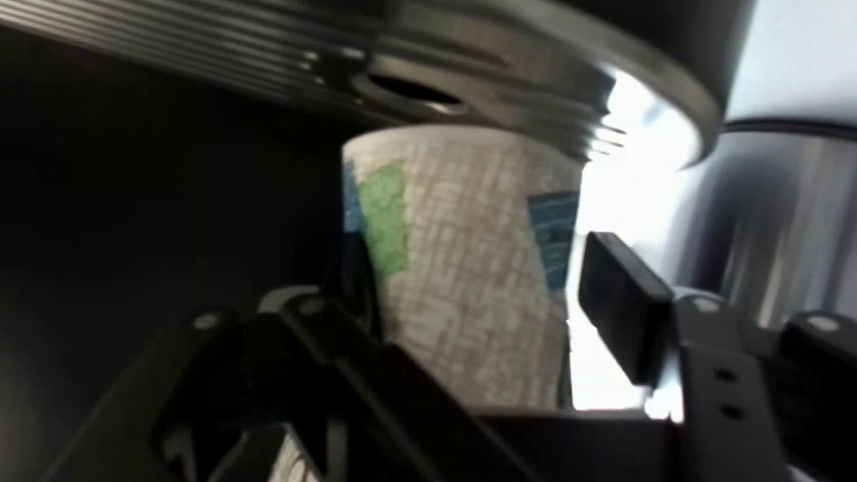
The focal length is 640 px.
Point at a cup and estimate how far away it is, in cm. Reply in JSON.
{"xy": [459, 221], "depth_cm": 14.5}
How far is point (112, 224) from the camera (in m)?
0.200
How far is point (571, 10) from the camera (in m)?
0.084
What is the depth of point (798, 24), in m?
0.145
